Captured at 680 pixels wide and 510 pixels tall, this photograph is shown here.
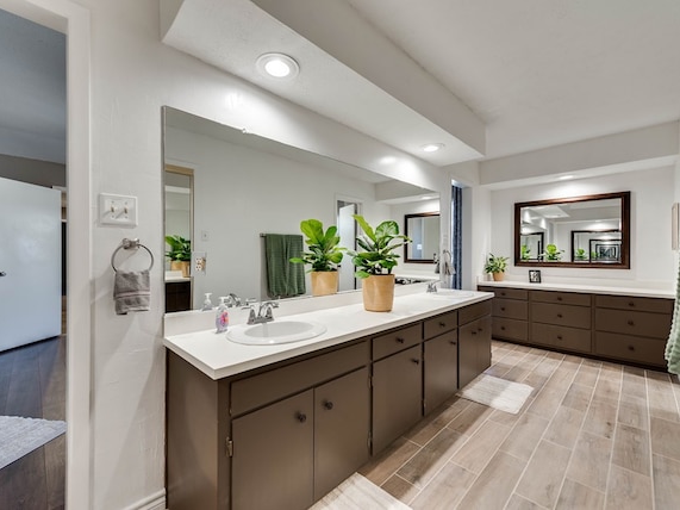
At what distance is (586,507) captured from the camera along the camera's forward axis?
1.47 metres

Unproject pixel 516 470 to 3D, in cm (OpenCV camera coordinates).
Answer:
(96, 117, 170)

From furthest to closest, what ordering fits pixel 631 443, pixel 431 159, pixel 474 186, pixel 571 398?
1. pixel 474 186
2. pixel 431 159
3. pixel 571 398
4. pixel 631 443

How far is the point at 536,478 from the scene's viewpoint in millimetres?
1644

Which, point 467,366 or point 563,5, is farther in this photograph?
point 467,366

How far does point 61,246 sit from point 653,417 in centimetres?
628

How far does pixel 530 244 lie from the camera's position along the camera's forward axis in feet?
14.2

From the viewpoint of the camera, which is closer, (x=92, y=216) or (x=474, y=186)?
(x=92, y=216)

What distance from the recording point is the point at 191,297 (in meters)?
1.55

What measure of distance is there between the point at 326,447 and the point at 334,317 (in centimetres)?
70

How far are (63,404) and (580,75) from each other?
451 cm

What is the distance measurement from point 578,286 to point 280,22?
4.13 m

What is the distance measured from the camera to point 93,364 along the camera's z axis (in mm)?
1258

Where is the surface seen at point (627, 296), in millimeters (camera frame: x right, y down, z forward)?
(2912, 418, 3194)

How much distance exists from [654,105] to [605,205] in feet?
4.58

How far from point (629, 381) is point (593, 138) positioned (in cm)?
250

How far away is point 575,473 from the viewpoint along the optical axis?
1681mm

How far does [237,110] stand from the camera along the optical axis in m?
1.69

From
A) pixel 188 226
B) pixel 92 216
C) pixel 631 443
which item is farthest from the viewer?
pixel 631 443

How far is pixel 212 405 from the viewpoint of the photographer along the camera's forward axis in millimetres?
1105

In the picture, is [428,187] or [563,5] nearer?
[563,5]

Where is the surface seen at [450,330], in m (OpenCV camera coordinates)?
(0.84, 0.57, 2.38)

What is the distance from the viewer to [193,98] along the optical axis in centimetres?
153
